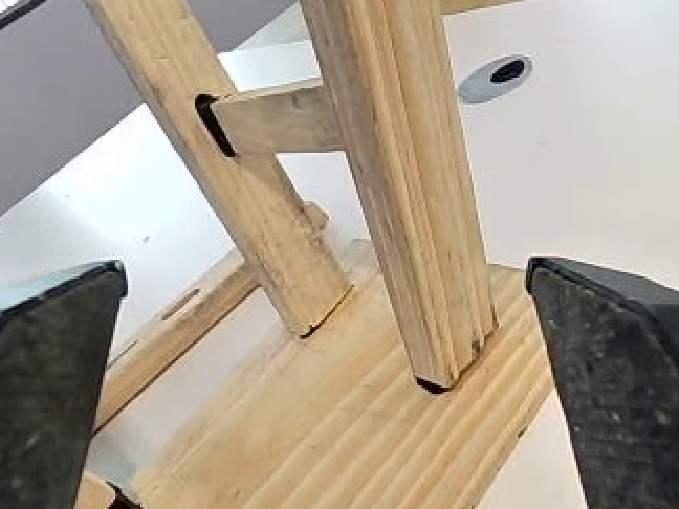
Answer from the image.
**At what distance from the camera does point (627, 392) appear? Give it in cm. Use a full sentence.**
Looking through the camera, point (627, 392) is about 7.3 cm away.

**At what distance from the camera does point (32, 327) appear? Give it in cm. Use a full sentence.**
Looking through the camera, point (32, 327) is about 7.1 cm away.

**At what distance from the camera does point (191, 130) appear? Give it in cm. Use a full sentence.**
Looking through the camera, point (191, 130) is about 27.4 cm away.

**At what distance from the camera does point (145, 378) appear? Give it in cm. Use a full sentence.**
Looking through the camera, point (145, 378) is about 36.3 cm away.

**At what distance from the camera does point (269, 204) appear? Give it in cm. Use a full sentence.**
Looking through the camera, point (269, 204) is about 29.4 cm away.

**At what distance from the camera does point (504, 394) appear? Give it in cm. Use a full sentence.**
Looking through the camera, point (504, 394) is about 22.9 cm away.

